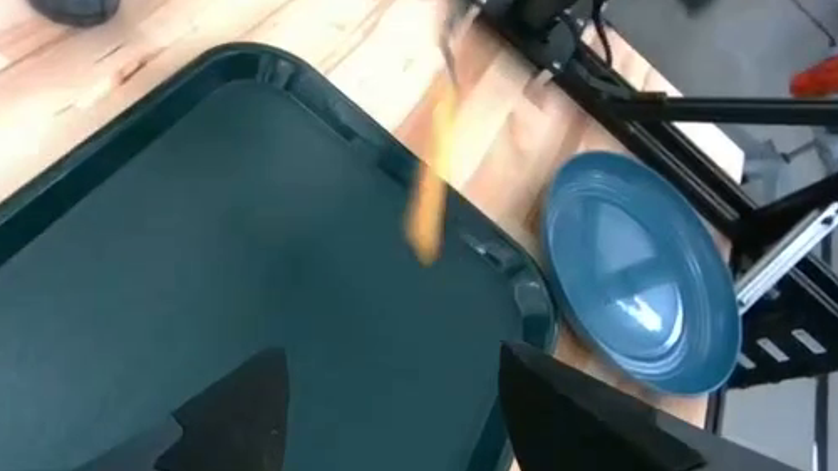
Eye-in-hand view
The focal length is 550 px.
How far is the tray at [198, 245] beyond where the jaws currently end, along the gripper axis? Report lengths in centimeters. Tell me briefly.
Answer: 25.4cm more.
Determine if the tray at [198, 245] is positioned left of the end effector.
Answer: Yep.
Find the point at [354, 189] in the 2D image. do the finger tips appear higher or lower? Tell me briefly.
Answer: In the 2D image, the finger tips appear lower than the point at [354, 189].
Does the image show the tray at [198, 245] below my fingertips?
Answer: Nope.
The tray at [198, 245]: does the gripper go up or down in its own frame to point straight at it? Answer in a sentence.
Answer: It's down in the gripper's frame.
